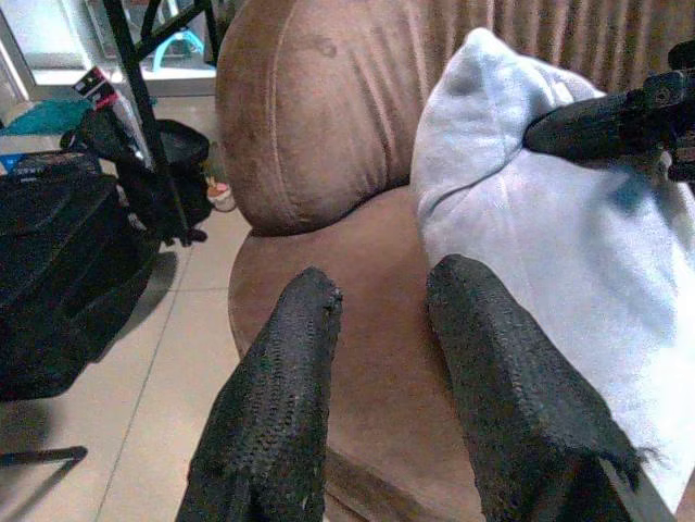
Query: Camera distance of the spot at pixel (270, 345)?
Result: In this image, the depth of the spot at pixel (270, 345) is roughly 7.0 cm.
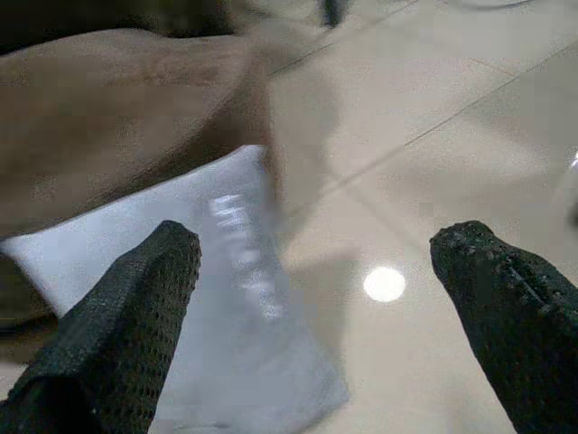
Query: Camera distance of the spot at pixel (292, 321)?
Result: In this image, the depth of the spot at pixel (292, 321) is roughly 45.5 cm.
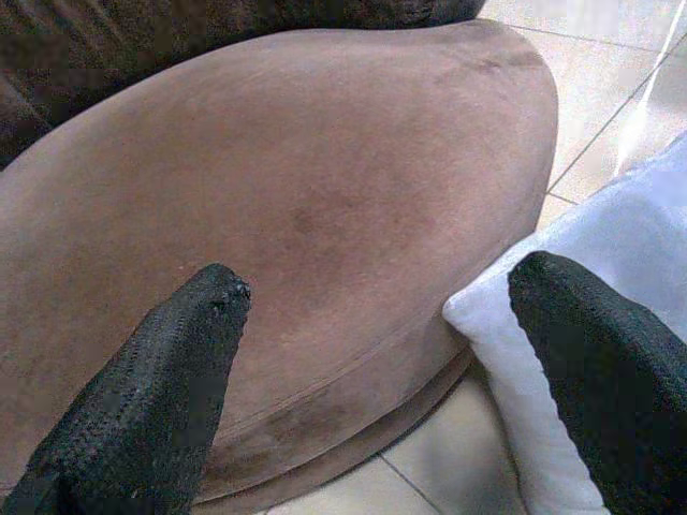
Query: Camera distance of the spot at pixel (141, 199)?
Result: In this image, the depth of the spot at pixel (141, 199) is roughly 36.8 cm.
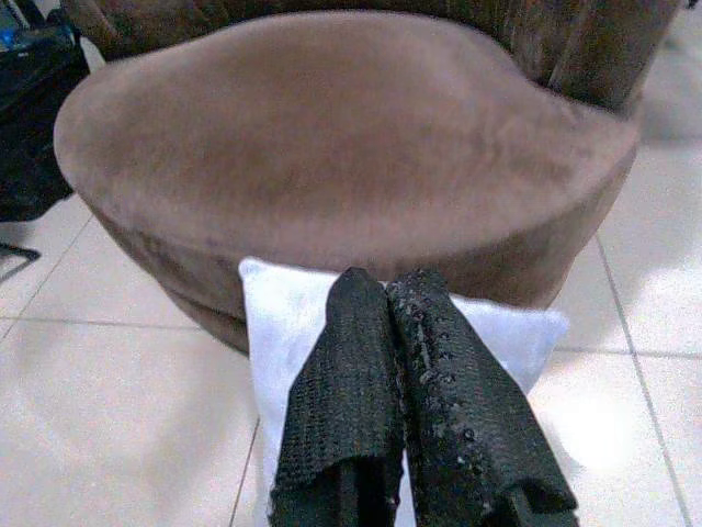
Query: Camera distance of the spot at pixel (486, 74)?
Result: In this image, the depth of the spot at pixel (486, 74) is roughly 54.2 cm.
